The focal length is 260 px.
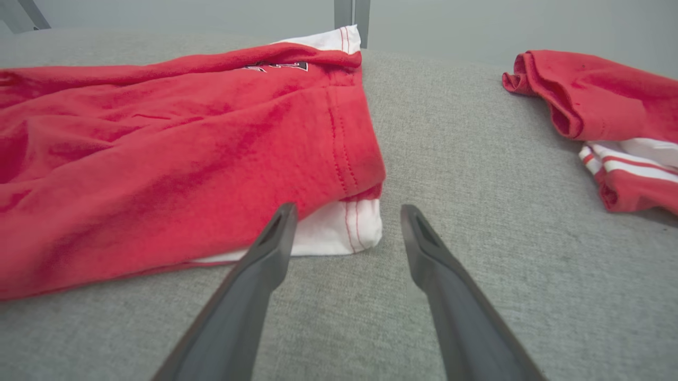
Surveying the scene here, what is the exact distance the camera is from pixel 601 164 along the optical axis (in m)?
0.155

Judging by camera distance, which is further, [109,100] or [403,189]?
[109,100]

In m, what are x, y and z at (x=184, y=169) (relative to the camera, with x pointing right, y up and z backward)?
(-0.067, 0.009, -0.113)

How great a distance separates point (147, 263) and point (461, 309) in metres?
0.122

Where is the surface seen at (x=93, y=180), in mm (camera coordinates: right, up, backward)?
(-104, 5, -108)

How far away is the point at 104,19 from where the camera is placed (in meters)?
0.713

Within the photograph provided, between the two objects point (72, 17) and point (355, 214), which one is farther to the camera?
point (72, 17)

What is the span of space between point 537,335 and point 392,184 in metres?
0.095

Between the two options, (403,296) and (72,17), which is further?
(72,17)

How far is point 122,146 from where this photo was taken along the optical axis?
0.113 m

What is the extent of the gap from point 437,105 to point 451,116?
18 millimetres

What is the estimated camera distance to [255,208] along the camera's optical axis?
0.118m

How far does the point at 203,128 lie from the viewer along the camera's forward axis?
118mm

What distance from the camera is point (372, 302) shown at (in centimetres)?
11.4

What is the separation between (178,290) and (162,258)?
17 mm

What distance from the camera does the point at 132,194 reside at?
0.106 meters

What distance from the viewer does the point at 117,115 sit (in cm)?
17.1

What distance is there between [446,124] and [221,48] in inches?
10.27

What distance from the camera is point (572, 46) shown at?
477mm

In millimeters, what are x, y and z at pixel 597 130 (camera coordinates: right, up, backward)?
(166, 39, -163)

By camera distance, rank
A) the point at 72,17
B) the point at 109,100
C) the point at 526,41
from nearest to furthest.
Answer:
the point at 109,100 → the point at 526,41 → the point at 72,17

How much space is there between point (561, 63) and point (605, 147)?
10.4 centimetres

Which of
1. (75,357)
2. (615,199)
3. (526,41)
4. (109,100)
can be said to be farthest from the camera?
(526,41)
